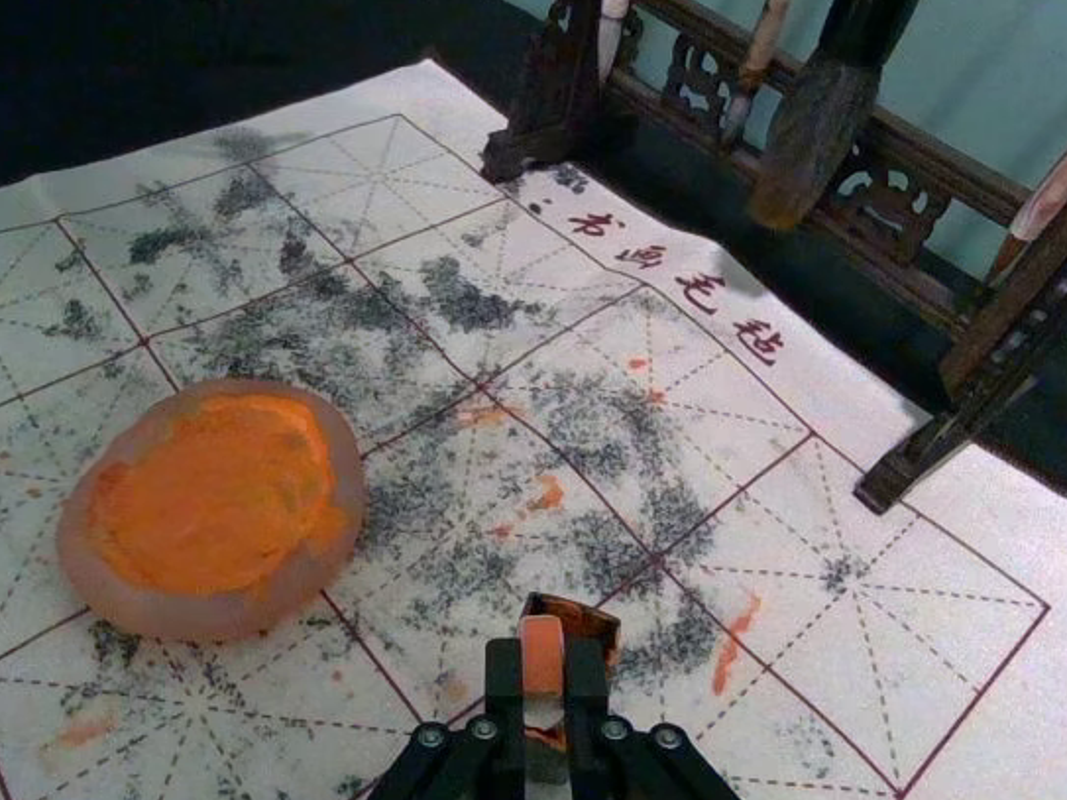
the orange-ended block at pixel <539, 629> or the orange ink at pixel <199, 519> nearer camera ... orange-ended block
